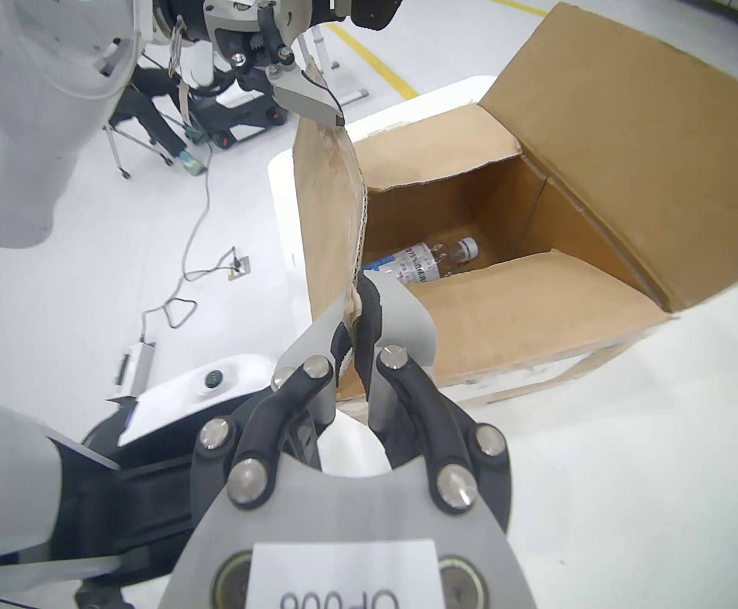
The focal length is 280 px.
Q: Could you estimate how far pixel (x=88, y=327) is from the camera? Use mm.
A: 1394
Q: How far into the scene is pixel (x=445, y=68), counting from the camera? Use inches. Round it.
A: 74
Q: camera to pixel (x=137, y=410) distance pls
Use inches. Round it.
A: 29
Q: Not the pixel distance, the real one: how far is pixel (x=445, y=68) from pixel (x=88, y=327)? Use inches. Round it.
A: 109
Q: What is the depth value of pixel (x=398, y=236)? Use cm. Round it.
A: 40
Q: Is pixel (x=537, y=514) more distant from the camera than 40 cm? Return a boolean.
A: false
